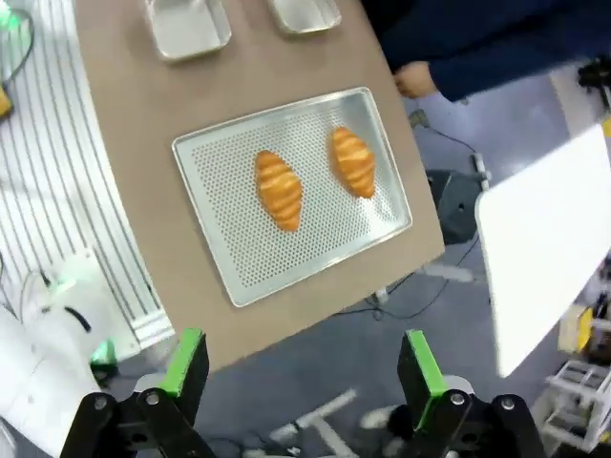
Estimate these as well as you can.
Between point (419, 120) and point (82, 350), the one that comes first in depth is point (82, 350).
Point (384, 126) and point (186, 318) differ in depth, and the closer of them is point (186, 318).
The real-world distance between point (474, 102) and point (419, 120) is approximately 552 millimetres.
